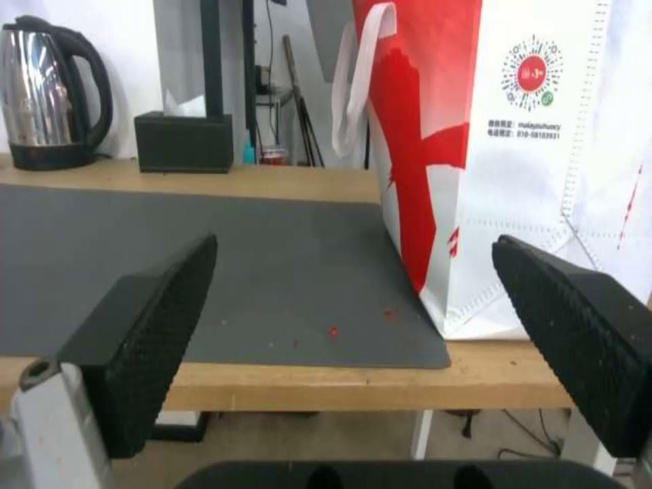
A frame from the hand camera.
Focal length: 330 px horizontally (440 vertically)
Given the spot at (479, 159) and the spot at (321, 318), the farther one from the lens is the spot at (321, 318).
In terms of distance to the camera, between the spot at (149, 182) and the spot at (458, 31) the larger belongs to the spot at (149, 182).
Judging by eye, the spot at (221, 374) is 28 centimeters from the camera.
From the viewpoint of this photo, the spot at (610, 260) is 30 centimeters away.
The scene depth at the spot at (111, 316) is 8 centimeters.
